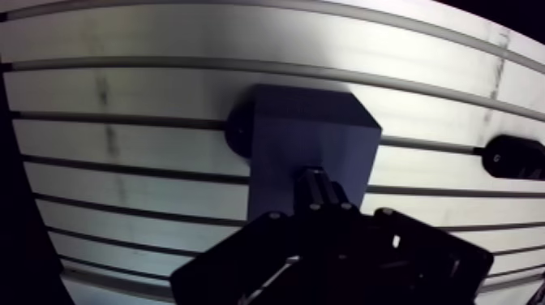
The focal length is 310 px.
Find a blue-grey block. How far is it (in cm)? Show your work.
Location: (316, 129)
Edge pixels: (251, 152), (375, 154)
Size in the image = √((375 − 251)² + (154 − 152)²) = 124 px
Physical size ≈ 7.3 cm
Distance from the camera = focal length × physical size / size in the image = 310 × 7.3 / 124 = 18.2 cm
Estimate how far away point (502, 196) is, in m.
0.282
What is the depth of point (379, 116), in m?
0.240
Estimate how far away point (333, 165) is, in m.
0.182
